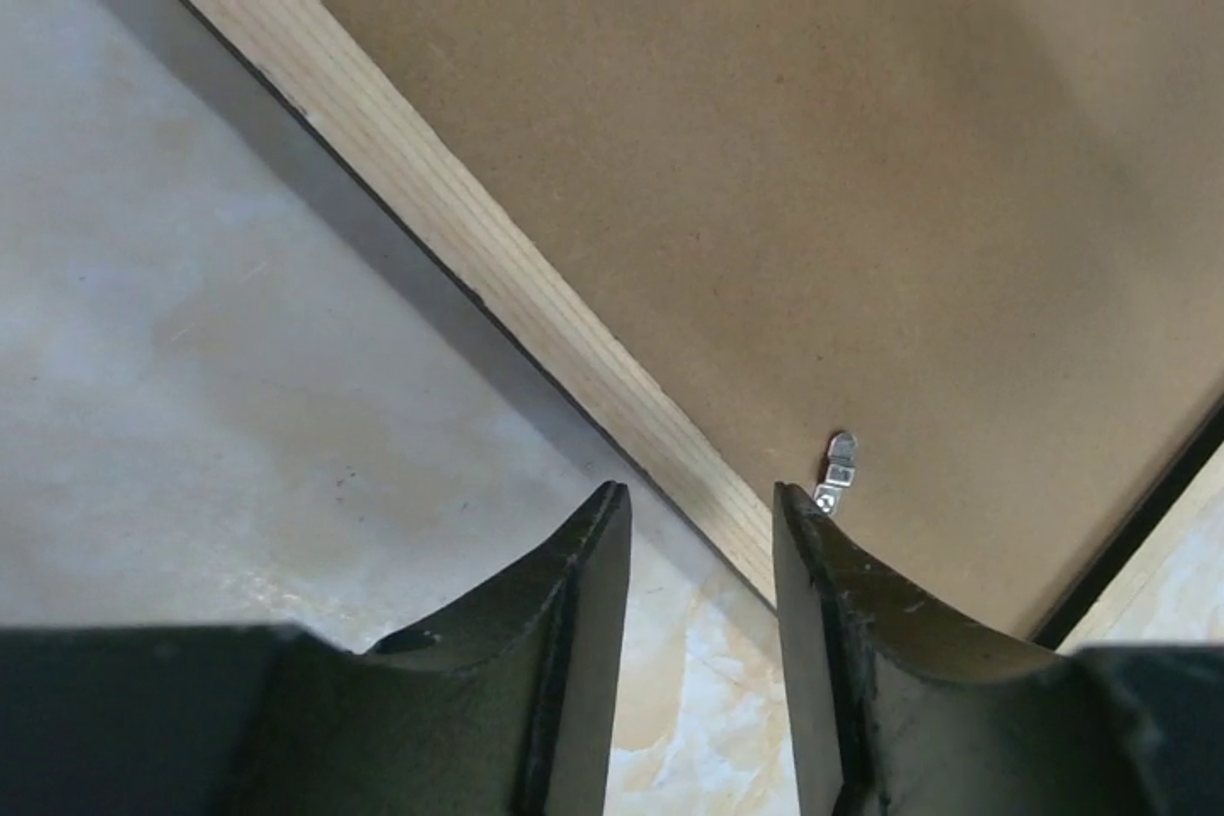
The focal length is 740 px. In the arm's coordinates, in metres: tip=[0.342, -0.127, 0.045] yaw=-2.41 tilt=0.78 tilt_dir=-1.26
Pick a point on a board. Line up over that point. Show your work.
Board: pixel (906, 221)
Going straight down, the gripper lands at: (673, 483)
Gap right in the picture ≈ 0.064 m
Gap up in the picture ≈ 0.059 m
Picture right, in the arm's axes = (cos(yaw), sin(yaw)) = (cos(-2.41), sin(-2.41)) = (-0.744, -0.668)
Picture up, in the arm's axes = (-sin(yaw), cos(yaw)) = (0.668, -0.744)
Move = gap right × picture right + gap up × picture up = 0.064 × (-0.744, -0.668) + 0.059 × (0.668, -0.744) = (-0.008, -0.087) m
Goal = tip + move = (0.342, -0.127) + (-0.008, -0.087) = (0.334, -0.214) m
Length of the move = √((-0.008)² + (-0.087)²) = 0.087 m
Lined up to begin with (within 0.02 m)? 0.087 ≥ 0.02, so no
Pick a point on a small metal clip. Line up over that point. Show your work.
Small metal clip: pixel (840, 446)
Going straight down, the gripper lands at: (673, 483)
Gap right in the picture ≈ 0.046 m
Gap up in the picture ≈ 0.005 m
Picture right, in the arm's axes = (cos(yaw), sin(yaw)) = (cos(-2.41), sin(-2.41)) = (-0.744, -0.668)
Picture up, in the arm's axes = (-sin(yaw), cos(yaw)) = (0.668, -0.744)
Move = gap right × picture right + gap up × picture up = 0.046 × (-0.744, -0.668) + 0.005 × (0.668, -0.744) = (-0.031, -0.034) m
Goal = tip + move = (0.342, -0.127) + (-0.031, -0.034) = (0.311, -0.161) m
Length of the move = √((-0.031)² + (-0.034)²) = 0.046 m
Lined up to begin with (within 0.02 m)? 0.046 ≥ 0.02, so no
